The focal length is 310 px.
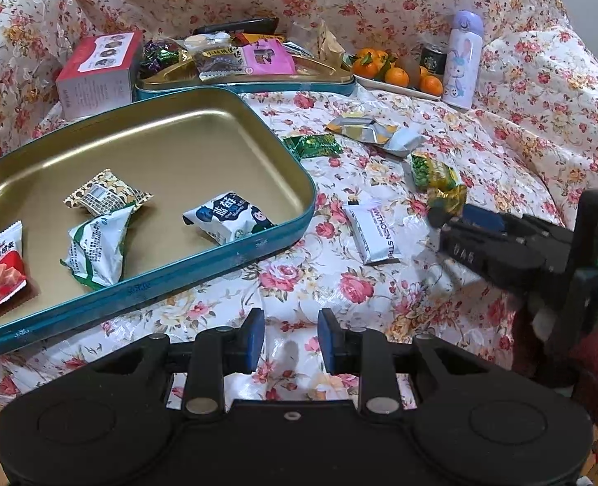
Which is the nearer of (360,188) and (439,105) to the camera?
(360,188)

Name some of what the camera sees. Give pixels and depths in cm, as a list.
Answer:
- white strip packet [373, 233]: 24.1 cm
- red-white box [97, 70]: 25.7 cm

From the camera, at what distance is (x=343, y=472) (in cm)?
4.2

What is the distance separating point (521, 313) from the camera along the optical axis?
186 mm

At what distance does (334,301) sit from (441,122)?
361 mm

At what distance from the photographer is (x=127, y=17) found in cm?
32.5

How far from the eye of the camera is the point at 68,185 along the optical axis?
0.754 ft

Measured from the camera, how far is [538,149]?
13.96 inches

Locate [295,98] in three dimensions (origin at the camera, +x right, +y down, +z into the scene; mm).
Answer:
(-3, -185, 360)

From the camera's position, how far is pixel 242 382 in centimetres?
17.1

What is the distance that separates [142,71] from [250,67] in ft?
0.473

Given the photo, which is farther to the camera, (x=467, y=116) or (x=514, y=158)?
(x=467, y=116)

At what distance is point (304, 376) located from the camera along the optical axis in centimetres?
17.8

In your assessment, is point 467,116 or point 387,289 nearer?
point 387,289

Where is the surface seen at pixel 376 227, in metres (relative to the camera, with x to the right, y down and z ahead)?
(0.063, -0.013, 0.244)

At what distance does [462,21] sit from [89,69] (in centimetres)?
58.1

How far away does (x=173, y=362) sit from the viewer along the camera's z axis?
8.6cm

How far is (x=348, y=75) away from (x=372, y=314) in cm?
33.5
